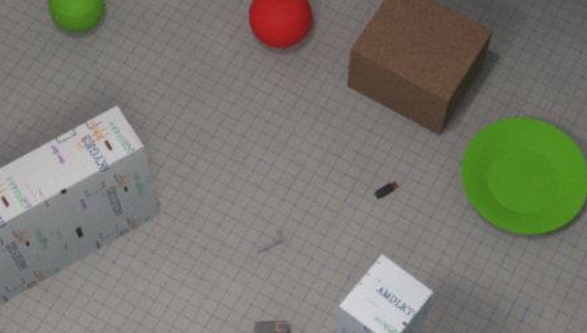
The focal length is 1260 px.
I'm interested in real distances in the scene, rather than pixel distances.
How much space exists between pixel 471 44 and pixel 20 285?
1.998ft

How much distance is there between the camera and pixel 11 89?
1606 mm

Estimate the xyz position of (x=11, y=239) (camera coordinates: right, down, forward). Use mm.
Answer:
(-303, 78, 1363)

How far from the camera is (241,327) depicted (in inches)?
58.05

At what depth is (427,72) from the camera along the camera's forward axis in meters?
1.514

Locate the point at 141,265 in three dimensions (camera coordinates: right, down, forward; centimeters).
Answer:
(-18.1, 11.8, 150.6)

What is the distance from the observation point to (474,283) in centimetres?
149.9

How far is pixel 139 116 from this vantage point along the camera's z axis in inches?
62.64

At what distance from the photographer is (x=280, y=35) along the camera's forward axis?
1.581 metres

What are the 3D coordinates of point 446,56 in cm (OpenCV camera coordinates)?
(18.5, -13.3, 152.4)

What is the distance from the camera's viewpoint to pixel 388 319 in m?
1.264

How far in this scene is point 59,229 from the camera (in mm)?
1411

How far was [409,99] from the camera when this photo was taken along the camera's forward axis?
1.548m
